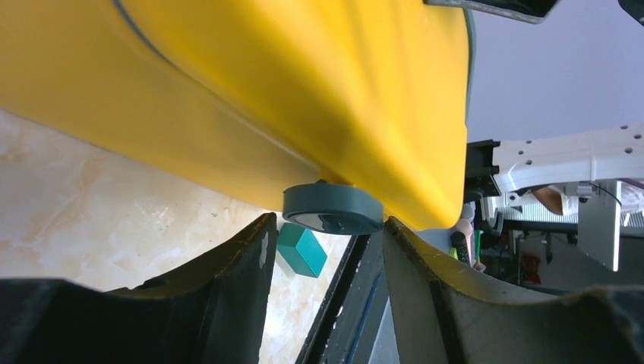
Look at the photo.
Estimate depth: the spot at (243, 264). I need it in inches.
3.6 inches

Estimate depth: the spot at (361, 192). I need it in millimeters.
119 millimeters

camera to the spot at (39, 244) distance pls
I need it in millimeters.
148 millimeters

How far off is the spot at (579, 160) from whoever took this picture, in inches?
16.0 inches

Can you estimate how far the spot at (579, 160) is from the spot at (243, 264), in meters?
0.467 meters

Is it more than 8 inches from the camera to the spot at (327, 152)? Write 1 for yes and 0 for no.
0

